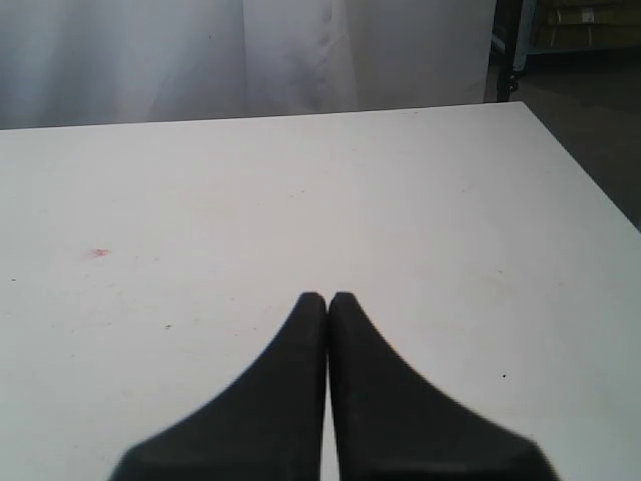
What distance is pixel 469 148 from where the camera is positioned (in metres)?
0.581

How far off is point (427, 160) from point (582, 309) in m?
0.250

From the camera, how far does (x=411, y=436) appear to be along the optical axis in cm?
5.9

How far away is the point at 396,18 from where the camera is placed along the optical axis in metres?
0.788

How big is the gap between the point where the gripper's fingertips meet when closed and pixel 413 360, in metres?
0.227

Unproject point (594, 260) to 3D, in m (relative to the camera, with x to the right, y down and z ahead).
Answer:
(0.224, 0.032, 0.406)

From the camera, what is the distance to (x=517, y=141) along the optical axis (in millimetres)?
590

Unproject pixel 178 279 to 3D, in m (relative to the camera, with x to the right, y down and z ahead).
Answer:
(-0.116, 0.049, 0.411)

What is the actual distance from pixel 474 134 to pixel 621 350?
34.3 centimetres

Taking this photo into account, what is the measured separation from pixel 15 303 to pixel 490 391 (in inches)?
14.20

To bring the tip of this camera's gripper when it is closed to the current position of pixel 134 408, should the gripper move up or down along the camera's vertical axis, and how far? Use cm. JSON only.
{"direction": "down", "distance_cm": 8.3}

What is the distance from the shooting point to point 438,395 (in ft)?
0.240

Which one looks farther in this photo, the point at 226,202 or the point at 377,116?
the point at 377,116

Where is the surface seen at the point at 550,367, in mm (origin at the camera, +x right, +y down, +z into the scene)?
(149, 95, 322)

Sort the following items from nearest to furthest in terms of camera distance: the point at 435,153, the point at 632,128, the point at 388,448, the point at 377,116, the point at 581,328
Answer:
the point at 388,448, the point at 581,328, the point at 435,153, the point at 377,116, the point at 632,128

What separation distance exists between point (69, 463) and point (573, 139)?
2.483 m

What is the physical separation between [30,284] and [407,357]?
0.312 metres

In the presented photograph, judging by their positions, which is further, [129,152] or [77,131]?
[77,131]

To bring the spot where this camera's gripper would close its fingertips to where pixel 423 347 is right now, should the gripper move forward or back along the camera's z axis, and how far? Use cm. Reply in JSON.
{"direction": "forward", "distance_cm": 21.9}

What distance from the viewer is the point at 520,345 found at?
338 mm

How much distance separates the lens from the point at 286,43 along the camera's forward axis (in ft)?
2.518

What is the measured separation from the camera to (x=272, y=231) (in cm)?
46.0

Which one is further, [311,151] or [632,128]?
[632,128]

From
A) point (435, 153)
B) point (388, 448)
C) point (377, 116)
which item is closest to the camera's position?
point (388, 448)

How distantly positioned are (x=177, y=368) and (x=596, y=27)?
3.459m

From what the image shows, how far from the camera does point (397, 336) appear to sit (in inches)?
13.73

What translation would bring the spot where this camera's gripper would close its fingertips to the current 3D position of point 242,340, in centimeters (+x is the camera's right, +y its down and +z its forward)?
(-5.6, 5.1, 23.2)
